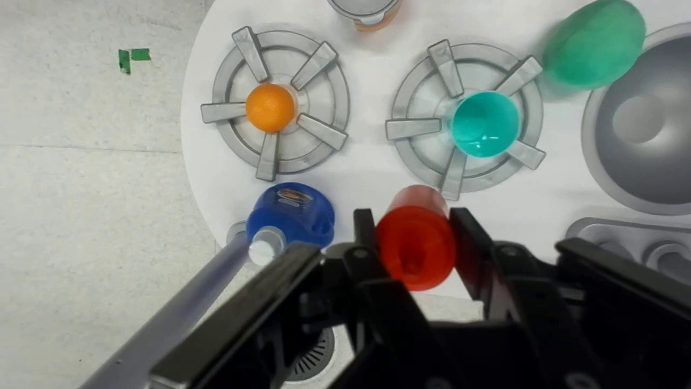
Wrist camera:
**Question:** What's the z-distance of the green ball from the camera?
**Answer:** The camera sees the green ball at a depth of 29.4 cm.

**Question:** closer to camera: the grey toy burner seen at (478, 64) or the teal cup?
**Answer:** In this photo, of the grey toy burner seen at (478, 64) and the teal cup, the one closer to the camera is the teal cup.

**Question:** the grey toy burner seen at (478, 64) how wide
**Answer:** In reality, the grey toy burner seen at (478, 64) is 13.9 cm wide.

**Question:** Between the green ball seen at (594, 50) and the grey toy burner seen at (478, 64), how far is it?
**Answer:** Going straight from the grey toy burner seen at (478, 64) to the green ball seen at (594, 50) covers 8.8 cm.

